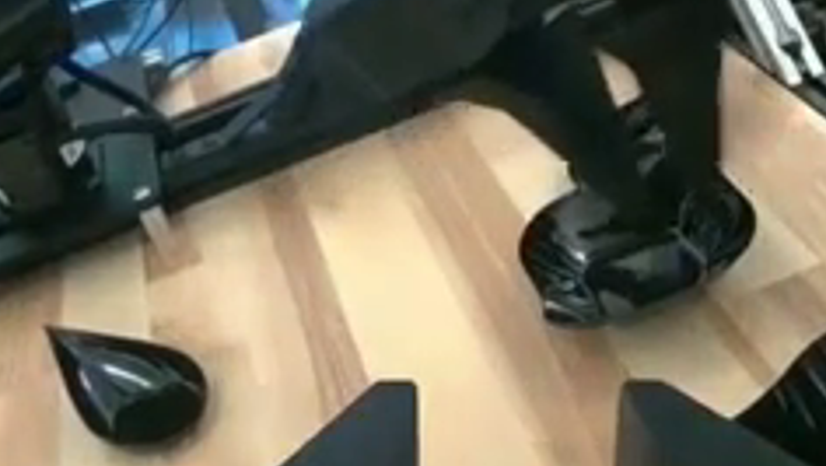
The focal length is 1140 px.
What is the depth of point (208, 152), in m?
0.600
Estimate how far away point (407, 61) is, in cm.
30.0
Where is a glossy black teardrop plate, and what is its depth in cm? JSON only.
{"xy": [138, 387], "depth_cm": 46.3}
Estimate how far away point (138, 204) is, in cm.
58.2
